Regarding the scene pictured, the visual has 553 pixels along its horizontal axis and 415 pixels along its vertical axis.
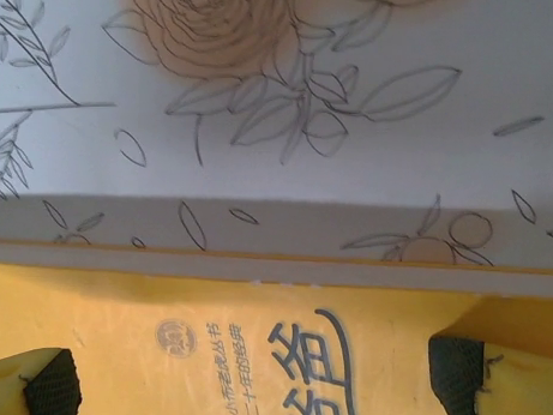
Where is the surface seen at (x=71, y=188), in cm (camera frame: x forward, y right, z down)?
(12.1, -5.4, -0.5)

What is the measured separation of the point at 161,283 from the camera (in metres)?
0.111

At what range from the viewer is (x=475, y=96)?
95 millimetres

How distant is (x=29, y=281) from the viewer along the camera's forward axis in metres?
0.120

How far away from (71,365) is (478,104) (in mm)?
96

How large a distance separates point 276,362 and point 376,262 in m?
0.033

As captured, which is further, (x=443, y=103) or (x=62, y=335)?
(x=62, y=335)

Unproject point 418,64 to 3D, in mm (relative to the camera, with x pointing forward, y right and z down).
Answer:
(95, 29, -29)

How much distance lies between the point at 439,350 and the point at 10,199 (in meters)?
0.115

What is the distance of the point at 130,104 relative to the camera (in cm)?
11.1

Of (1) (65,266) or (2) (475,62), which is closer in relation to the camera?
(2) (475,62)

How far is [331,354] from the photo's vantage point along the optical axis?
107 mm

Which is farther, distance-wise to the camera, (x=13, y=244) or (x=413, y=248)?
(x=13, y=244)

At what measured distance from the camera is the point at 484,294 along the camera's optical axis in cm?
9.7

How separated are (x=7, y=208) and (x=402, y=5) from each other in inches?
4.47

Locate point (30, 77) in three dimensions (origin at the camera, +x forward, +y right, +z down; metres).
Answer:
(0.115, -0.063, -0.033)

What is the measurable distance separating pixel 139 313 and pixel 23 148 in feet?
0.177

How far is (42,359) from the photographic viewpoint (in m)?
0.083

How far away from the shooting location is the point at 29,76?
11.5 centimetres

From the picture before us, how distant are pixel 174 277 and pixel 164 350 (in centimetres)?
2.0

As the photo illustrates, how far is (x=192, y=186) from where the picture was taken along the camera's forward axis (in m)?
0.113
